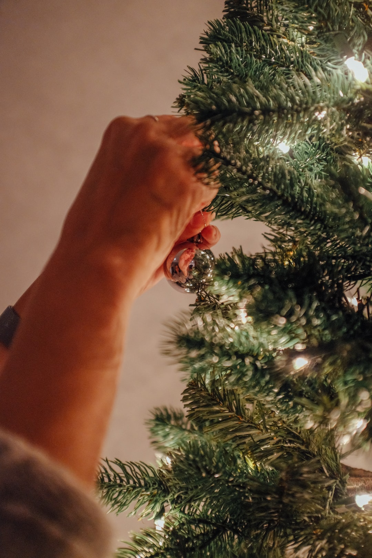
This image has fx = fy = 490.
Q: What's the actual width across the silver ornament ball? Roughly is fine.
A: ~3 centimetres
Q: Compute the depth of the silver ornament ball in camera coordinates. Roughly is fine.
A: ~28 centimetres
